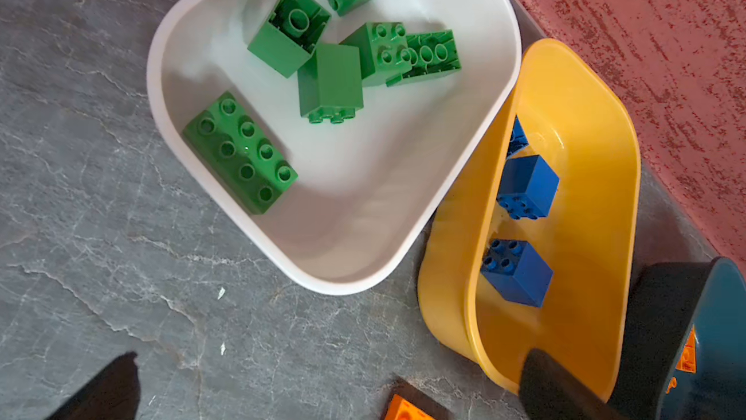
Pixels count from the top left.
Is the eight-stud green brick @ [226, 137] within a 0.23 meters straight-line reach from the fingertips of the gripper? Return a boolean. True
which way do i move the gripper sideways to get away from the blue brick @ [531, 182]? Left.
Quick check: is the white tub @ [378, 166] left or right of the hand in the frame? Right.
